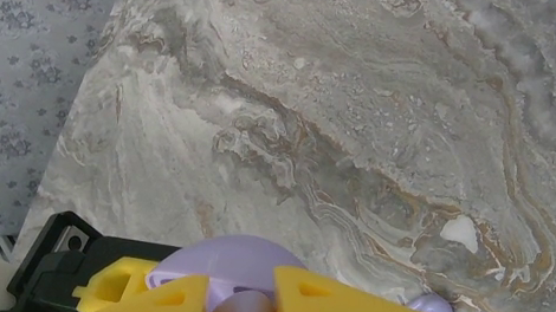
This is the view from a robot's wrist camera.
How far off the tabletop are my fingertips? 21.3 centimetres
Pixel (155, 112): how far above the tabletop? 0.0 centimetres
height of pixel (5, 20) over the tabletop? 10.5 centimetres
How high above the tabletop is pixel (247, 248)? 20.1 centimetres
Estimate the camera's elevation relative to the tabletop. 28.8 centimetres
